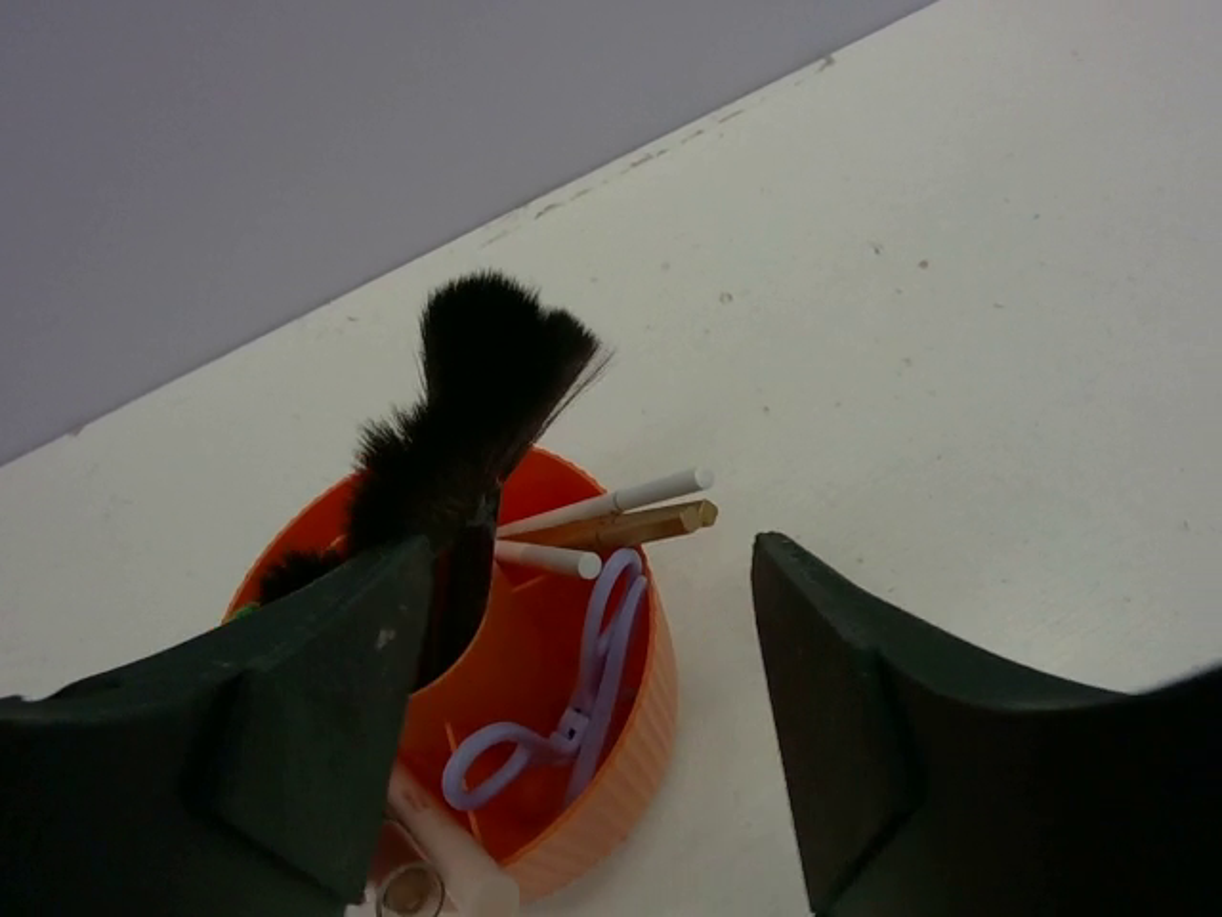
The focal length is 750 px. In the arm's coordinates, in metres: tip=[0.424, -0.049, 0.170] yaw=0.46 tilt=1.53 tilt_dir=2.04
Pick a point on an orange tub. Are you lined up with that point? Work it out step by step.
Orange tub: at (631, 747)
Going straight down, the gripper lands at: (652, 694)
Gap right in the image: about -0.007 m
Gap up in the image: about -0.013 m
Image right, in the arm's axes = (cos(yaw), sin(yaw)) = (cos(0.46), sin(0.46)) = (0.896, 0.444)
Image up, in the arm's axes = (-sin(yaw), cos(yaw)) = (-0.444, 0.896)
Move = gap right * image right + gap up * image up = -0.007 * (0.896, 0.444) + (-0.013) * (-0.444, 0.896) = (-0.001, -0.015) m
Goal = tip + move = (0.424, -0.049) + (-0.001, -0.015) = (0.423, -0.064) m
Length of the move = sqrt((-0.001)^2 + (-0.015)^2) = 0.015 m
Lined up (within 0.02 m)? 0.015 < 0.02, so yes
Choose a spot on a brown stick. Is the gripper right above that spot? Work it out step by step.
Brown stick: at (631, 526)
Going straight down, the gripper lands at: (652, 694)
Gap right in the image: about -0.001 m
Gap up in the image: about 0.039 m
Image right, in the arm's axes = (cos(yaw), sin(yaw)) = (cos(0.46), sin(0.46)) = (0.896, 0.444)
Image up, in the arm's axes = (-sin(yaw), cos(yaw)) = (-0.444, 0.896)
Move = gap right * image right + gap up * image up = -0.001 * (0.896, 0.444) + 0.039 * (-0.444, 0.896) = (-0.018, 0.035) m
Goal = tip + move = (0.424, -0.049) + (-0.018, 0.035) = (0.406, -0.014) m
Length of the move = sqrt((-0.018)^2 + 0.035^2) = 0.039 m
Lined up (within 0.02 m)? 0.039 >= 0.02, so no
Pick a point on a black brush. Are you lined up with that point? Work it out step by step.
Black brush: at (487, 383)
Going straight down, the gripper lands at: (652, 694)
Gap right in the image: about -0.015 m
Gap up in the image: about 0.026 m
Image right, in the arm's axes = (cos(yaw), sin(yaw)) = (cos(0.46), sin(0.46)) = (0.896, 0.444)
Image up, in the arm's axes = (-sin(yaw), cos(yaw)) = (-0.444, 0.896)
Move = gap right * image right + gap up * image up = -0.015 * (0.896, 0.444) + 0.026 * (-0.444, 0.896) = (-0.025, 0.017) m
Goal = tip + move = (0.424, -0.049) + (-0.025, 0.017) = (0.399, -0.032) m
Length of the move = sqrt((-0.025)^2 + 0.017^2) = 0.030 m
Lined up (within 0.02 m)? 0.030 >= 0.02, so no
